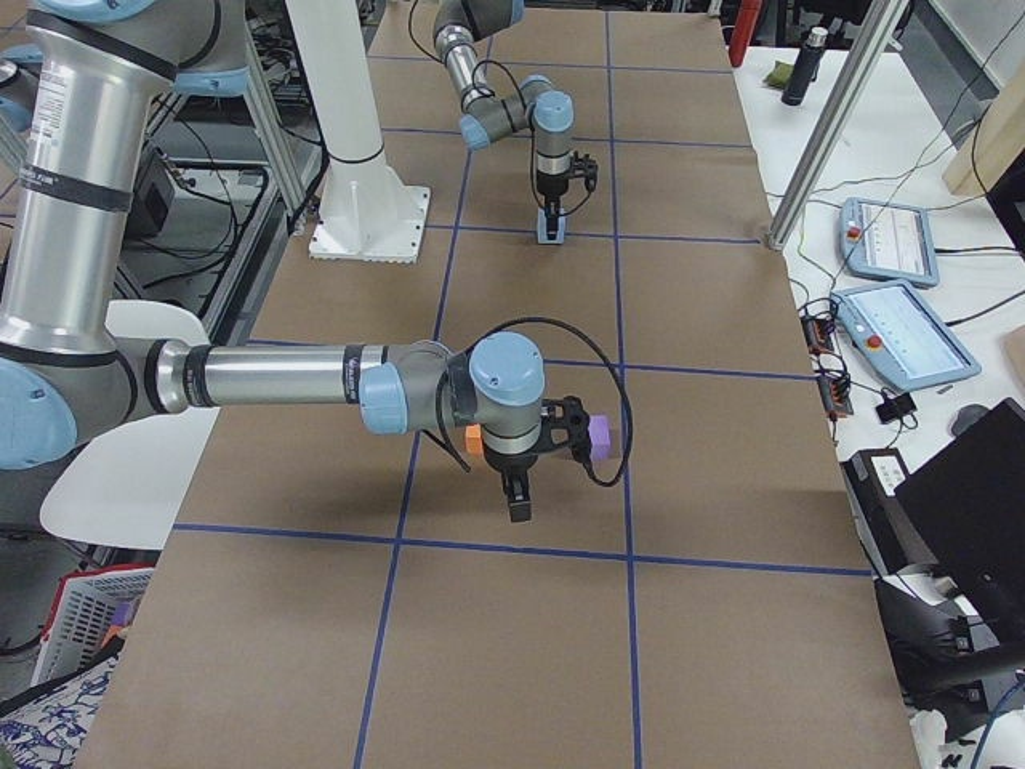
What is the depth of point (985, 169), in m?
1.643
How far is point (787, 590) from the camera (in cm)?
97.3
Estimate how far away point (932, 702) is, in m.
0.954
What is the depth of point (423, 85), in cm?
186.1
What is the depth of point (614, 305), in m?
1.332
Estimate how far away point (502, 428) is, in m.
0.655
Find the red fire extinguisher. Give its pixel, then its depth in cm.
(745, 24), 200.2 cm
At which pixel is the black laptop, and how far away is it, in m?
(968, 503), 0.865 m
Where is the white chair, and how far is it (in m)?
(125, 487), 1.491 m
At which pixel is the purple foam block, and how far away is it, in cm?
(601, 449), 108.1 cm
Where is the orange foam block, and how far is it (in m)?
(474, 447), 1.099 m
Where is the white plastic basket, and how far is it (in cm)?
(79, 617), 160.9 cm
